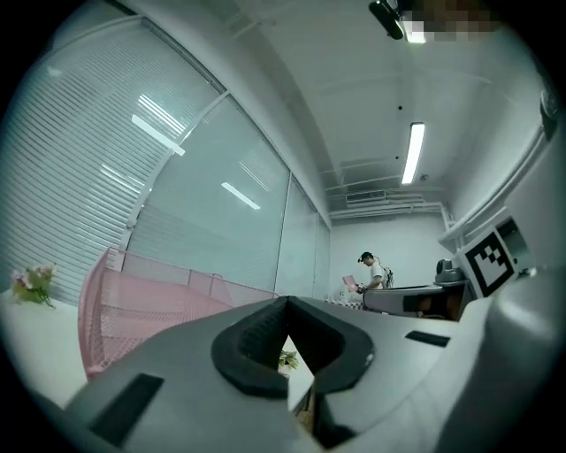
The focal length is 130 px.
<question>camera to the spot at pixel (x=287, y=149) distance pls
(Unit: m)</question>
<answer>Approximately 1.59 metres</answer>
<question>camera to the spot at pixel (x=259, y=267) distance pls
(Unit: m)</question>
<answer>Approximately 1.00 metres</answer>
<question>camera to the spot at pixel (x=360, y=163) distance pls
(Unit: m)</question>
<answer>Approximately 2.37 metres</answer>
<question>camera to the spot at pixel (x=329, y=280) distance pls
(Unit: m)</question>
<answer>Approximately 2.81 metres</answer>
